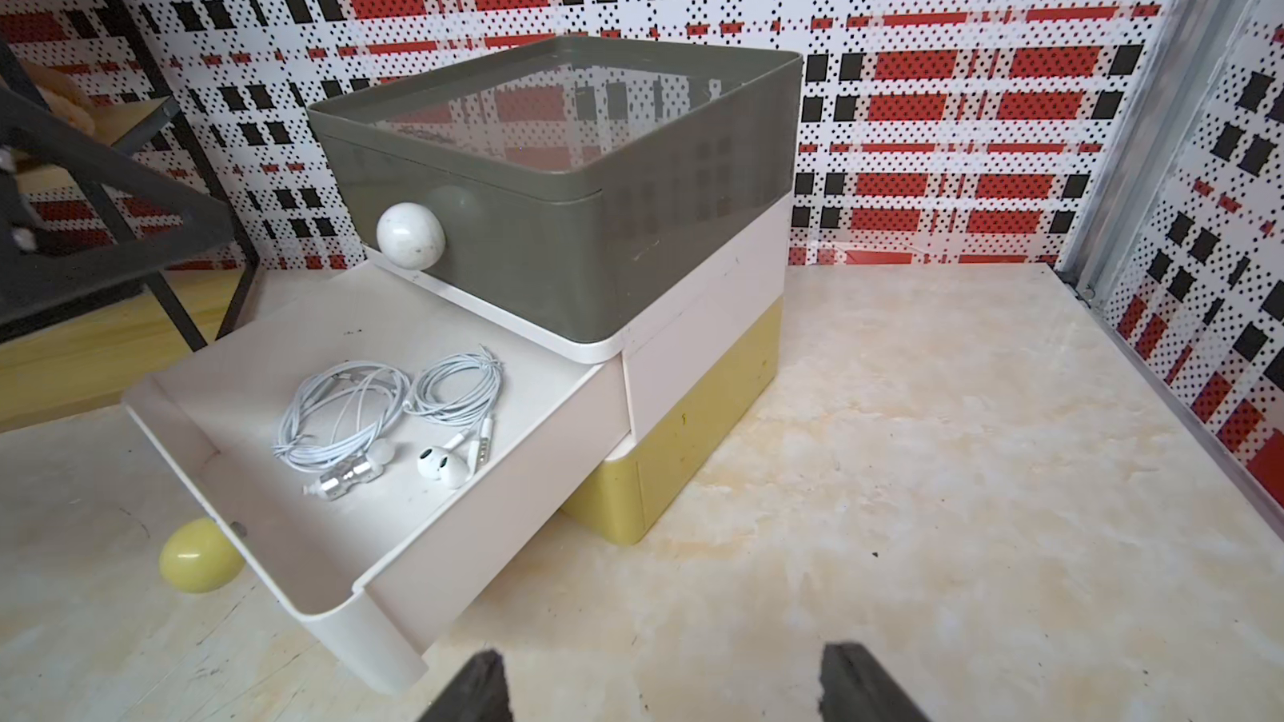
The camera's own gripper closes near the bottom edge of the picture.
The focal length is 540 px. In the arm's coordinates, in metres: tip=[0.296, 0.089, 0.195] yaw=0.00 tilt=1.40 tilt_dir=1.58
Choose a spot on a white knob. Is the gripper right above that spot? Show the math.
White knob: pixel (408, 229)
Going straight down, the gripper lands: below the picture
Gap right in the picture ~ -0.115 m
Gap up in the picture ~ 0.190 m
Picture right, in the arm's axes = (cos(yaw), sin(yaw)) = (cos(0.00), sin(0.00)) = (1.000, 0.000)
Picture up, in the arm's axes = (-sin(yaw), cos(yaw)) = (0.000, 1.000)
Move = gap right * picture right + gap up * picture up = -0.115 * (1.000, 0.000) + 0.190 * (0.000, 1.000) = (-0.115, 0.190) m
Target = tip + move = (0.296, 0.089) + (-0.115, 0.190) = (0.181, 0.279) m
Distance to move = sqrt((-0.115)**2 + 0.190**2) = 0.222 m
Lined up (within 0.02 m)? 0.222 >= 0.02, so no
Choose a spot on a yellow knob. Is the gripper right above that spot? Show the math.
Yellow knob: pixel (201, 560)
Going straight down, the gripper lands: below the picture
Gap right in the picture ~ -0.198 m
Gap up in the picture ~ 0.091 m
Picture right, in the arm's axes = (cos(yaw), sin(yaw)) = (cos(0.00), sin(0.00)) = (1.000, 0.000)
Picture up, in the arm's axes = (-sin(yaw), cos(yaw)) = (0.000, 1.000)
Move = gap right * picture right + gap up * picture up = -0.198 * (1.000, 0.000) + 0.091 * (0.000, 1.000) = (-0.198, 0.091) m
Target = tip + move = (0.296, 0.089) + (-0.198, 0.091) = (0.098, 0.180) m
Distance to move = sqrt((-0.198)**2 + 0.091**2) = 0.218 m
Lined up (within 0.02 m)? 0.218 >= 0.02, so no
